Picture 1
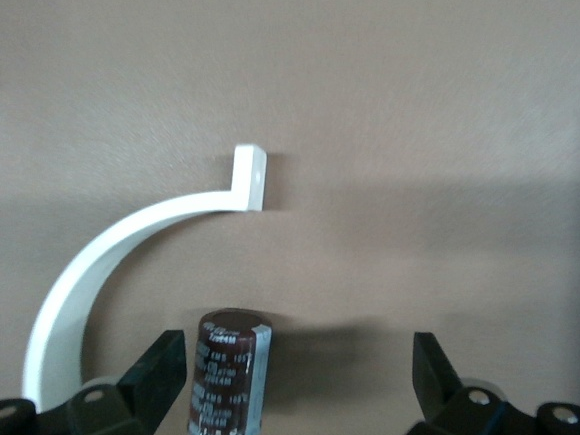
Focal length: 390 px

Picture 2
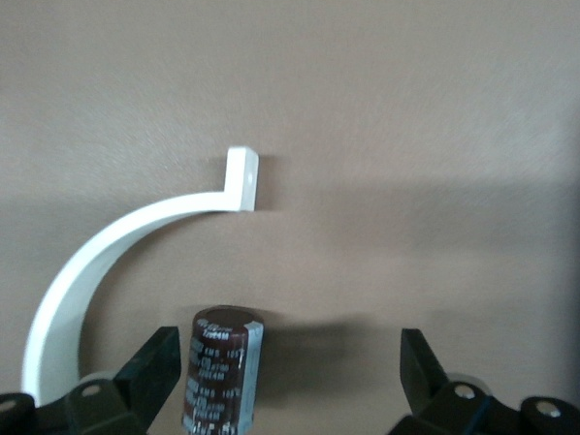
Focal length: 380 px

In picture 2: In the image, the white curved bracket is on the left.
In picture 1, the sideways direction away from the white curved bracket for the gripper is right.
